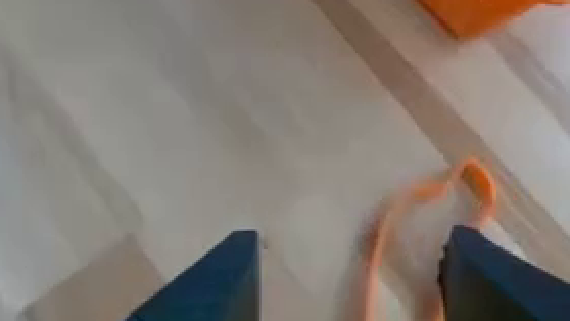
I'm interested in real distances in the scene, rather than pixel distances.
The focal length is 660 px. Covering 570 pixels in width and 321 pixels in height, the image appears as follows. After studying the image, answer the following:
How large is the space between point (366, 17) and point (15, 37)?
11.6cm

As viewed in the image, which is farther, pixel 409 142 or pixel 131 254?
pixel 409 142

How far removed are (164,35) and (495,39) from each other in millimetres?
118

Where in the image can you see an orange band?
(403,285)

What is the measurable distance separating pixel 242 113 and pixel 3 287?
8.6cm

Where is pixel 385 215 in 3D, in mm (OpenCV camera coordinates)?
(32, 17, 211)

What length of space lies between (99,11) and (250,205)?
0.263ft

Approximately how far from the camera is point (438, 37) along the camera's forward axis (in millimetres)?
234

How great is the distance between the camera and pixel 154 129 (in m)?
0.207

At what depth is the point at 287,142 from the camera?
213mm

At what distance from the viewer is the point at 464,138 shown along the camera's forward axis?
0.736 feet

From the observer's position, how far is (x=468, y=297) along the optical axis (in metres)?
0.090

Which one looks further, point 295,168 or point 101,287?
point 295,168

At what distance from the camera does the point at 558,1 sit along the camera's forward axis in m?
0.177

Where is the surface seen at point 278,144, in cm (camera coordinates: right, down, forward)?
(-0.2, -0.5, 21.2)

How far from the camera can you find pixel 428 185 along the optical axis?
217 millimetres

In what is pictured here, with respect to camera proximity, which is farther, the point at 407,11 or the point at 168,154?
the point at 407,11

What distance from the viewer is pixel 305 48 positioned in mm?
224
